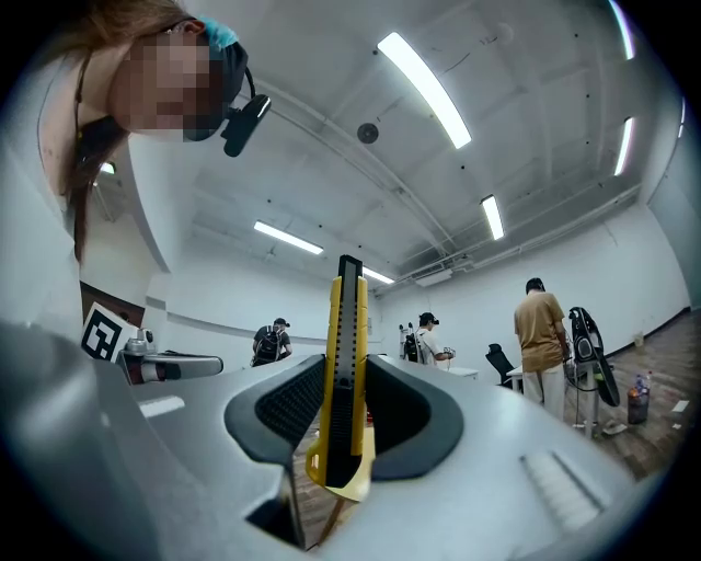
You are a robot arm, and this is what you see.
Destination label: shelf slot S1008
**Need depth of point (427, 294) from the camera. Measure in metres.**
3.92

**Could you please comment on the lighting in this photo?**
The room is lit by bright, long white ceiling lights, while the corners of the image are dark from the fisheye lens.

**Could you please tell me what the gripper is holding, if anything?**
A yellow and black utility knife.

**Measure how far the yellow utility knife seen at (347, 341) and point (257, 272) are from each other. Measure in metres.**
3.54

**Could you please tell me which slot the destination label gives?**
The label gives shelf slot S1008.

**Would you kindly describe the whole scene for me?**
This is a wide fisheye view of a large room with white walls, a pale ceiling and a wood-look floor, seen from just behind a gripper's jaws. A person with a pixelated face leans in at the upper left, and three other people wearing headgear stand farther back. There are also some tables, a dark chair and a black-and-white square marker in view.

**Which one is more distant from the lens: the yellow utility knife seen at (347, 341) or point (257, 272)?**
point (257, 272)

